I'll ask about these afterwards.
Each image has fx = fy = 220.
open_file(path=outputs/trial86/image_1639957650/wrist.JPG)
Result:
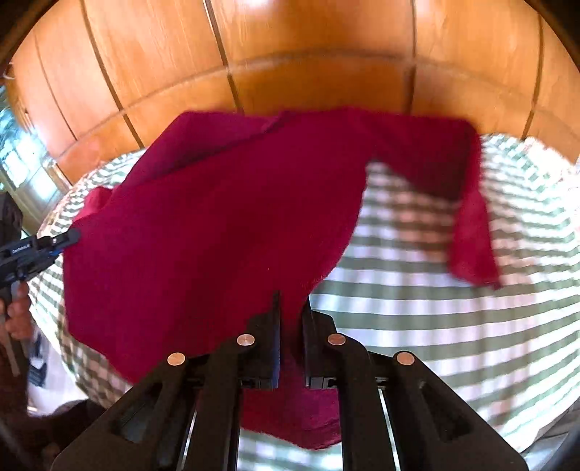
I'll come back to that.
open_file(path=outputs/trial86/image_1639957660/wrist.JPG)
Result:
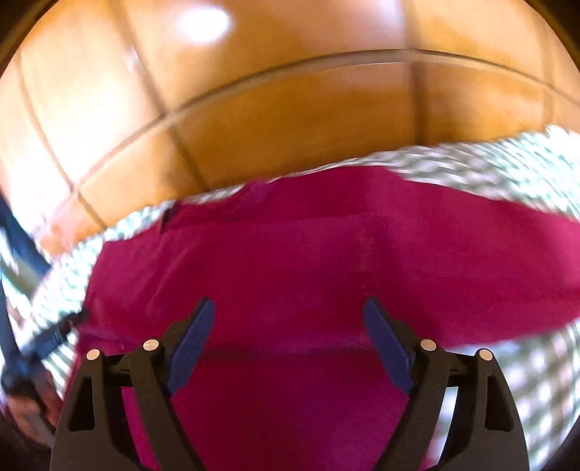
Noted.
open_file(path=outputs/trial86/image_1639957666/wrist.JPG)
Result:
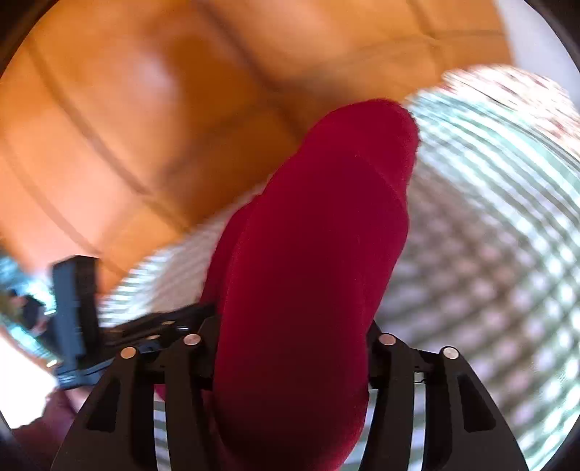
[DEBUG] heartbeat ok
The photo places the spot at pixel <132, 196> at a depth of 18.8 inches.
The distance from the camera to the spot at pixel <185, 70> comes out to 11.9 inches.
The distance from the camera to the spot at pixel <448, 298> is 5.6 inches.
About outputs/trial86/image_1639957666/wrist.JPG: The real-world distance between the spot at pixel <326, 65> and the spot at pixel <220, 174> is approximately 12.8 inches.
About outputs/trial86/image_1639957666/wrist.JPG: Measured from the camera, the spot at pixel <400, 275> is 7.2 inches away.
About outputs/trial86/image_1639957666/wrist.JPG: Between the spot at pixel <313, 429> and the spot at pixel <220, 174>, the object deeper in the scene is the spot at pixel <220, 174>.
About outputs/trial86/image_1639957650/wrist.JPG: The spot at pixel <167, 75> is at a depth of 16.2 inches.
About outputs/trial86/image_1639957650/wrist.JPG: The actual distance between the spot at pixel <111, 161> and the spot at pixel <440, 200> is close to 41.0 inches.
